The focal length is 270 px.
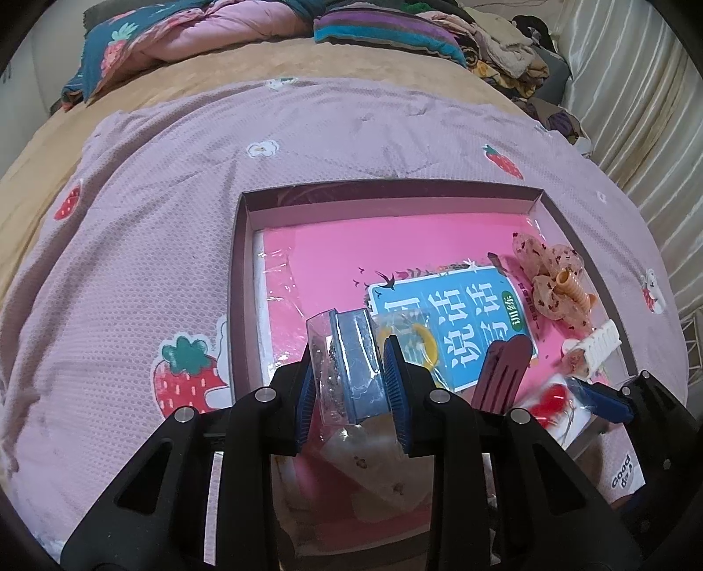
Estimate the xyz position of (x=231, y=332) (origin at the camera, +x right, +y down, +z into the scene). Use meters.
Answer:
(-0.057, 0.025, 0.120)

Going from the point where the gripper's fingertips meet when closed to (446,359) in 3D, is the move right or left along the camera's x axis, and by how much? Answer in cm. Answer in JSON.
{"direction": "right", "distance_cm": 6.1}

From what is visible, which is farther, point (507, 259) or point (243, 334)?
point (507, 259)

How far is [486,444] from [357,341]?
5.6 cm

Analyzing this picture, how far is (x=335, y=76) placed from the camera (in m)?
0.427

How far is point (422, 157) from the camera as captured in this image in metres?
0.272

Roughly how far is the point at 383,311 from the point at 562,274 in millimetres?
148

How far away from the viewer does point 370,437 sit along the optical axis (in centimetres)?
12.4

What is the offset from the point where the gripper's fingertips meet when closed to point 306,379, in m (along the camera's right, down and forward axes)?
(-0.015, 0.000, -0.042)

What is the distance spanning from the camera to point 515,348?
0.145 meters

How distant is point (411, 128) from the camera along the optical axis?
306mm

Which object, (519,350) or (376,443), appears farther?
(519,350)

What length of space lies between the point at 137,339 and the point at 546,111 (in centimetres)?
178.8

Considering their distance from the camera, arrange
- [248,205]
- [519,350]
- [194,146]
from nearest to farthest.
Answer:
1. [519,350]
2. [248,205]
3. [194,146]

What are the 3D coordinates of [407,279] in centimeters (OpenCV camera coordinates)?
(4.0, -0.1, 18.9)

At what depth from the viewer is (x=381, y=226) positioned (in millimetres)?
212

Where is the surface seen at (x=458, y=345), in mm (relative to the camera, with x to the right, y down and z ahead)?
(70, 42, 165)

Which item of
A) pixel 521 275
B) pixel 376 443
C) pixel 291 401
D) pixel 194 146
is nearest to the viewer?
pixel 291 401

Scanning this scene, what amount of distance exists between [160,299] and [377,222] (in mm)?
174

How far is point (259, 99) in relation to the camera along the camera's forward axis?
306mm

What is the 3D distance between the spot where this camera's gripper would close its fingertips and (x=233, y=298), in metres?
0.066

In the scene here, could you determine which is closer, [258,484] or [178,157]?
[258,484]

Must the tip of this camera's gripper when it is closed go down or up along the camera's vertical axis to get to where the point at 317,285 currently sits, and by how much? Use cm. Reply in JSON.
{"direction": "up", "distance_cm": 3.1}

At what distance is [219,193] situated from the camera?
20.4 centimetres

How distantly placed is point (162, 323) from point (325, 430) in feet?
0.399

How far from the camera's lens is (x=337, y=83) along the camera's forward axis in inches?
14.38

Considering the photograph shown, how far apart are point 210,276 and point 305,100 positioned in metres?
0.287
